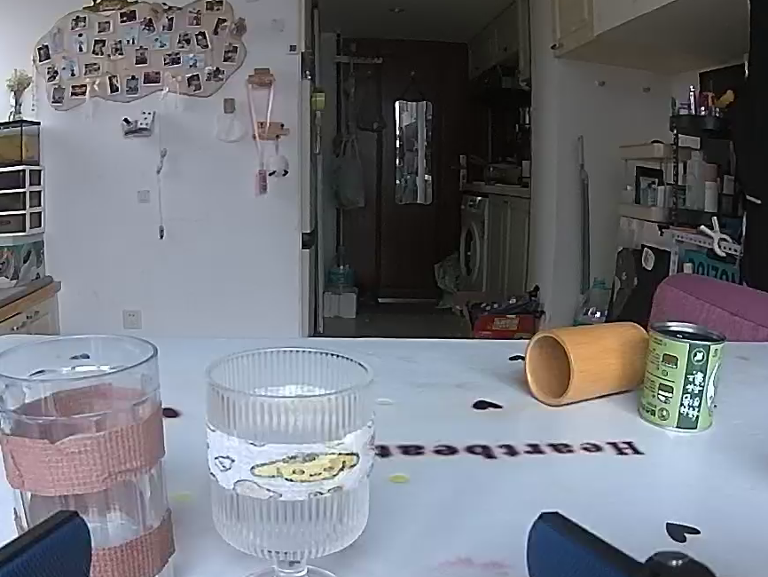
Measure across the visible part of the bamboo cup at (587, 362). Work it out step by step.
True size ≈ 7.0 cm
Edge pixels: (583, 325), (591, 399)
Apparent size = √((591 − 583)² + (399 − 325)²) = 74 px
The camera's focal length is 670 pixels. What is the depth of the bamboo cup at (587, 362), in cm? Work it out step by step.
Distance from the camera = focal length × true size ÷ apparent size = 670 × 7.0 ÷ 74 = 63.4 cm
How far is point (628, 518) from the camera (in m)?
0.40
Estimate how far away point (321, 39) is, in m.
4.17
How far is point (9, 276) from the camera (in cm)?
256.6
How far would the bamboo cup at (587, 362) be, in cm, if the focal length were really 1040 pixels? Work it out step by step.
Distance from the camera = focal length × true size ÷ apparent size = 1040 × 7.0 ÷ 74 = 98.4 cm
